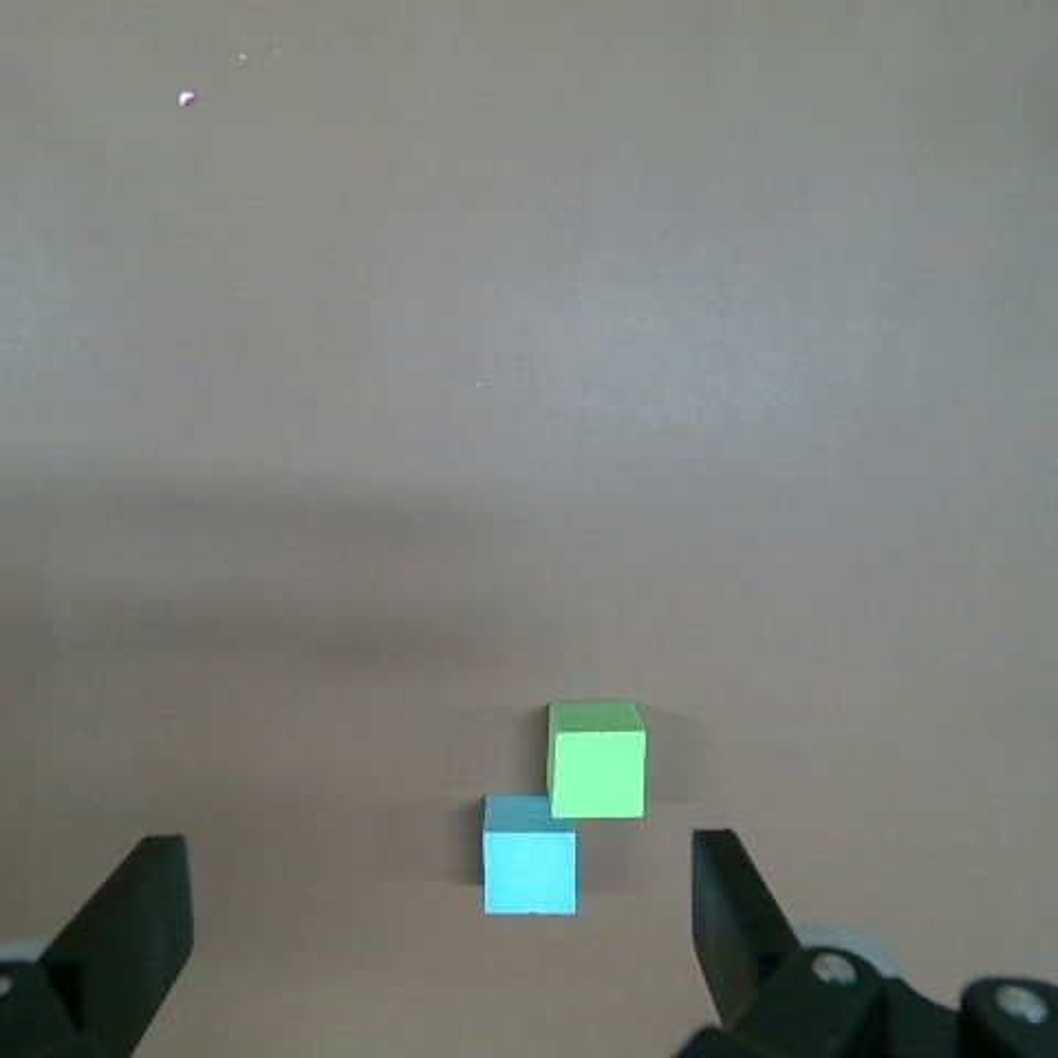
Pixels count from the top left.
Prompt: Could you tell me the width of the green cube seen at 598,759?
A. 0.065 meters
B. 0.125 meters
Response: A.

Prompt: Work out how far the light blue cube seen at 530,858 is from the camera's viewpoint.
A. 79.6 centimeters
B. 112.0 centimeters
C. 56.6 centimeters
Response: C.

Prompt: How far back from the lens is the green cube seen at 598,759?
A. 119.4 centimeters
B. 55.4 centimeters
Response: B.

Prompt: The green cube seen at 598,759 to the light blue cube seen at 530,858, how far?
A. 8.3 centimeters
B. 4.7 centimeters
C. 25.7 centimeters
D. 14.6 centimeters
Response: A.

